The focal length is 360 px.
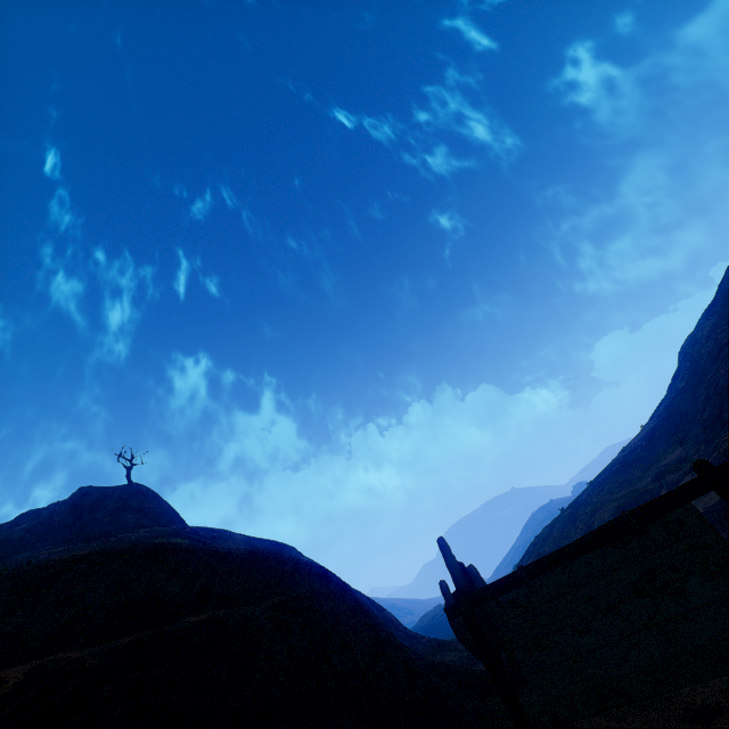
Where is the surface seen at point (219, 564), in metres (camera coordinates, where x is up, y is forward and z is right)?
(-5.71, 10.41, -4.15)

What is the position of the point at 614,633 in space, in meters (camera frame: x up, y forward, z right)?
(-2.59, 3.51, 2.40)

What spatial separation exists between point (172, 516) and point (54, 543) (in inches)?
309

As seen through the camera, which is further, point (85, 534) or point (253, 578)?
point (85, 534)

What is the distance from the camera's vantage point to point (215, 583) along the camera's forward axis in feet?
31.7

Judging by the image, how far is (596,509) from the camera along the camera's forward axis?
99.6 feet

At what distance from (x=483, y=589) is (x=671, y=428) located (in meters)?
38.2

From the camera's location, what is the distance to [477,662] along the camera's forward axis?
18266mm

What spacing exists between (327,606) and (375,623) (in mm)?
1476

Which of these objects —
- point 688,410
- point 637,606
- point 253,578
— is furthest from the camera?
point 688,410

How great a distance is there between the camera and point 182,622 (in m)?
6.62

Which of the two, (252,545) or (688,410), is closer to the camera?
(252,545)

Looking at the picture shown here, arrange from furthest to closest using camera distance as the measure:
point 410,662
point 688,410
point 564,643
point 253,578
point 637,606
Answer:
point 688,410, point 253,578, point 410,662, point 564,643, point 637,606

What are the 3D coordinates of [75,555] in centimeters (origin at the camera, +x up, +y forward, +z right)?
(-501, 958, -759)

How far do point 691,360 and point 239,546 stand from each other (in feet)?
146

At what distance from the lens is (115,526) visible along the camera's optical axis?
25156mm

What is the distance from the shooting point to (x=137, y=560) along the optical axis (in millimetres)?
9617

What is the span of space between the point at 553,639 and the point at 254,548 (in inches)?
377

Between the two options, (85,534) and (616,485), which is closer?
(85,534)

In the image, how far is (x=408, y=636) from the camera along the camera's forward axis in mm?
24359

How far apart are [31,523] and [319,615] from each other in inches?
1149

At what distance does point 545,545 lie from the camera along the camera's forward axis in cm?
3669

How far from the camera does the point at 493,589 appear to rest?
426cm
